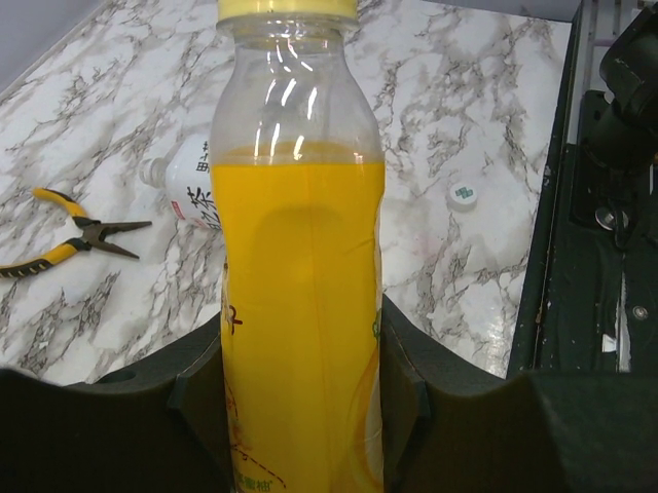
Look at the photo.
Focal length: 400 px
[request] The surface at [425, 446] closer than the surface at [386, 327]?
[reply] Yep.
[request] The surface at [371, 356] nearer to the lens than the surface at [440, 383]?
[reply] Nope.
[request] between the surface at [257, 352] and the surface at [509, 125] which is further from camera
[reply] It would be the surface at [509, 125].
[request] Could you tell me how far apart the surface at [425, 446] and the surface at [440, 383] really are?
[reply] Around 0.011 metres, point to point.
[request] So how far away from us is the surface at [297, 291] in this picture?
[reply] It's about 0.084 metres away.
